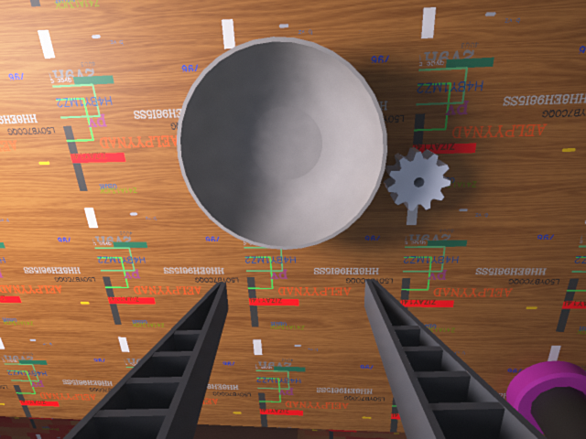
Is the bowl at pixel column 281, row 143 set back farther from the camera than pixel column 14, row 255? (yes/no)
no
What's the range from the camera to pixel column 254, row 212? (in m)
0.325 meters
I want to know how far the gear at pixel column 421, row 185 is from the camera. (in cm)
30.8 centimeters
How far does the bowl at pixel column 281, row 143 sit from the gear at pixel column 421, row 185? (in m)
0.129 meters
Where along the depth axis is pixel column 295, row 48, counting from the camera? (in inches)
10.1 inches
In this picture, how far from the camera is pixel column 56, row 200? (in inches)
14.3 inches
